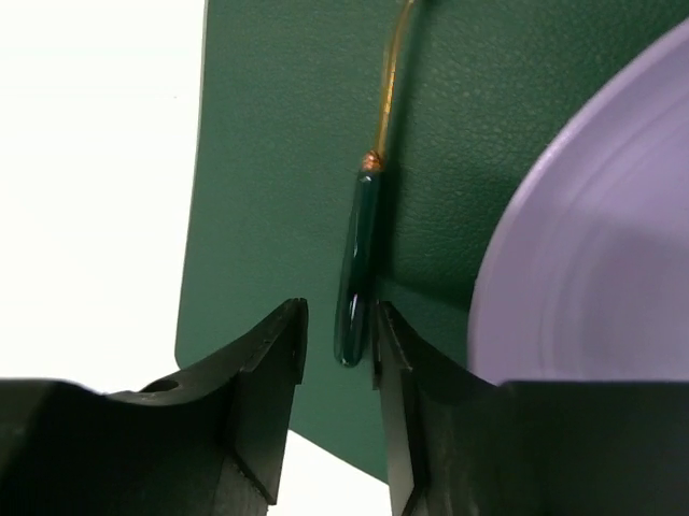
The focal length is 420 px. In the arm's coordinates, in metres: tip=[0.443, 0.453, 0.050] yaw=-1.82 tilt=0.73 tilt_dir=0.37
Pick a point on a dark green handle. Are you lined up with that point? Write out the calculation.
Dark green handle: pixel (355, 270)
Where the gripper would land, going straight down: (352, 298)
Error right in the picture ≈ 0.001 m
Error up in the picture ≈ 0.012 m
Picture right, in the arm's axes = (cos(yaw), sin(yaw)) = (cos(-1.82), sin(-1.82)) = (-0.247, -0.969)
Picture up, in the arm's axes = (-sin(yaw), cos(yaw)) = (0.969, -0.247)
Move = error right · picture right + error up · picture up = 0.001 · (-0.247, -0.969) + 0.012 · (0.969, -0.247) = (0.011, -0.004) m
New position = tip + move = (0.443, 0.453) + (0.011, -0.004) = (0.454, 0.449) m
Distance to move = √(0.011² + (-0.004)²) = 0.012 m
Lined up (within 0.02 m)? 0.012 < 0.02, so yes
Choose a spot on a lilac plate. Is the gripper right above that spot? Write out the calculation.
Lilac plate: pixel (581, 238)
Where the gripper would land, going straight down: (352, 298)
Error right in the picture ≈ 0.072 m
Error up in the picture ≈ 0.032 m
Picture right, in the arm's axes = (cos(yaw), sin(yaw)) = (cos(-1.82), sin(-1.82)) = (-0.247, -0.969)
Picture up, in the arm's axes = (-sin(yaw), cos(yaw)) = (0.969, -0.247)
Move = error right · picture right + error up · picture up = 0.072 · (-0.247, -0.969) + 0.032 · (0.969, -0.247) = (0.013, -0.078) m
New position = tip + move = (0.443, 0.453) + (0.013, -0.078) = (0.456, 0.375) m
Distance to move = √(0.013² + (-0.078)²) = 0.079 m
Lined up (within 0.02 m)? 0.079 ≥ 0.02, so no
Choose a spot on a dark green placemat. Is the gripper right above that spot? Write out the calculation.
Dark green placemat: pixel (270, 161)
Where the gripper would land, going straight down: (352, 298)
Error right in the picture ≈ -0.039 m
Error up in the picture ≈ 0.049 m
Picture right, in the arm's axes = (cos(yaw), sin(yaw)) = (cos(-1.82), sin(-1.82)) = (-0.247, -0.969)
Picture up, in the arm's axes = (-sin(yaw), cos(yaw)) = (0.969, -0.247)
Move = error right · picture right + error up · picture up = -0.039 · (-0.247, -0.969) + 0.049 · (0.969, -0.247) = (0.057, 0.026) m
New position = tip + move = (0.443, 0.453) + (0.057, 0.026) = (0.500, 0.479) m
Distance to move = √(0.057² + 0.026²) = 0.063 m
Lined up (within 0.02 m)? 0.063 ≥ 0.02, so no
